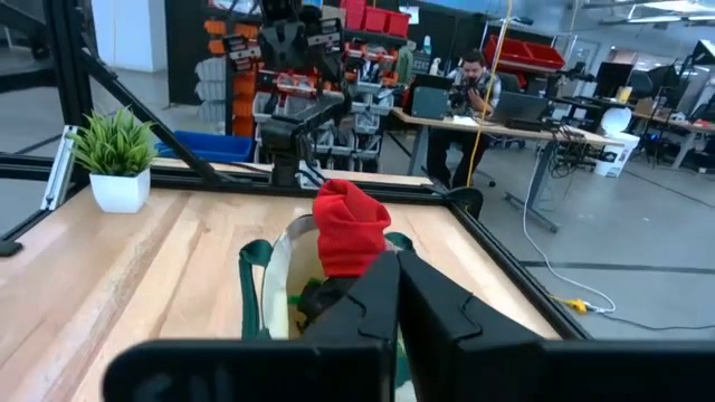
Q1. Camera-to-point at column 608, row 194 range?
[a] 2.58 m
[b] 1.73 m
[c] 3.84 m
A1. c

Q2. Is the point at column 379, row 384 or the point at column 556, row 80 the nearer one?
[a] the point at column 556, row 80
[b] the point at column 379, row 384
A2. b

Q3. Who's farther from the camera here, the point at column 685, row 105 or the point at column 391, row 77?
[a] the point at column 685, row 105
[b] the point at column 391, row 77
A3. a

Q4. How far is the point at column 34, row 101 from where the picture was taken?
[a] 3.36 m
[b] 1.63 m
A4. a

